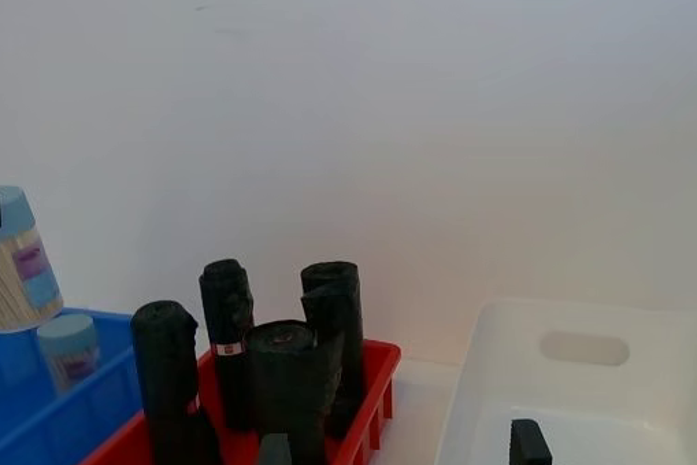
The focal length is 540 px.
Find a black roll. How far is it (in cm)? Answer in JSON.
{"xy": [185, 446], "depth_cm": 39.5}
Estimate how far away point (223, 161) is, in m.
0.604
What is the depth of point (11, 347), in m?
0.561
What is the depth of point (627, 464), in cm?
45.0
